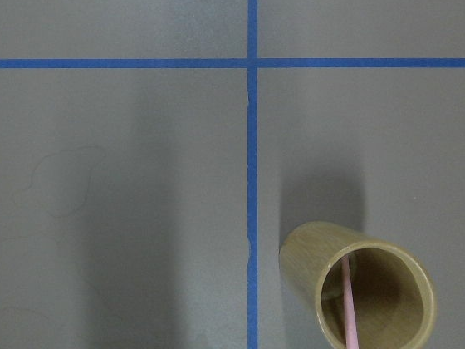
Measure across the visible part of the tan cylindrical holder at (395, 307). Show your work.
Physical size ≈ 10.8 cm
Opposite edges: (289, 285), (432, 285)
Size in pixels = 432 - 289 = 143 px
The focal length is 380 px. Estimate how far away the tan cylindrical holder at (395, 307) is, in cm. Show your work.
Depth = focal length · physical size / size in pixels = 380 · 10.8 / 143 = 28.7 cm
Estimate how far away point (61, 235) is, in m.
0.39
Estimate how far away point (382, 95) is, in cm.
39.6
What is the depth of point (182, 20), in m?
0.41
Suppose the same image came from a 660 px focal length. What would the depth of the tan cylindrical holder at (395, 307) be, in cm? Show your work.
Depth = focal length · physical size / size in pixels = 660 · 10.8 / 143 = 49.8 cm
